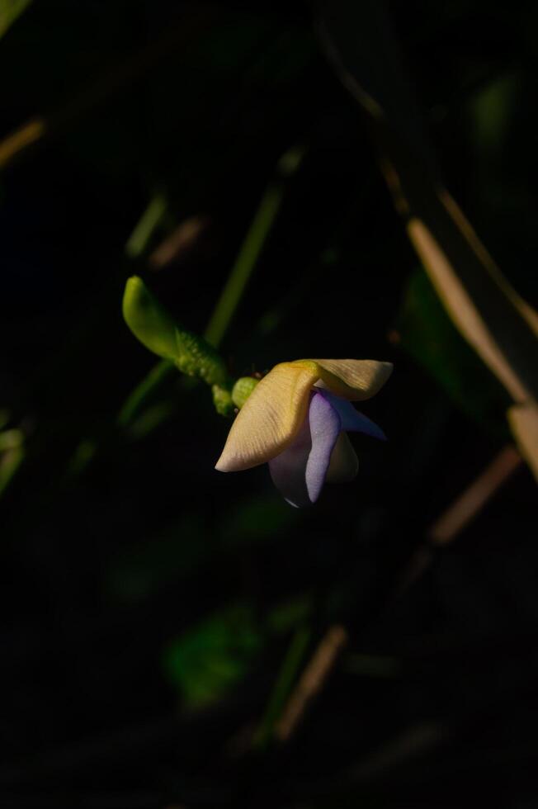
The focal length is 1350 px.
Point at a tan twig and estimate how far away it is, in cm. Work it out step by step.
Pixel: (311, 680)
Edges: (278, 739), (342, 626)
Apparent size = sqrt((342 - 278)**2 + (739 - 626)**2) = 130 px
Real size ~ 2.0 cm
Distance = focal length * real size / apparent size = 1350 * 2.0 / 130 = 20.8 cm
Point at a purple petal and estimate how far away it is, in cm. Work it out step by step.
Pixel: (307, 455)
Edges: (289, 502), (328, 401)
Apparent size = sqrt((328 - 289)**2 + (502 - 401)**2) = 108 px
Real size ~ 1.2 cm
Distance = focal length * real size / apparent size = 1350 * 1.2 / 108 = 15.0 cm
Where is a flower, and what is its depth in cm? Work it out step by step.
Pixel: (304, 424)
Edges: (220, 470), (379, 361)
Apparent size = sqrt((379 - 220)**2 + (470 - 361)**2) = 193 px
Real size ~ 2.1 cm
Distance = focal length * real size / apparent size = 1350 * 2.1 / 193 = 14.7 cm
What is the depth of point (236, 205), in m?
0.23
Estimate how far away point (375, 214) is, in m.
0.21
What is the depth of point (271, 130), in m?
0.22
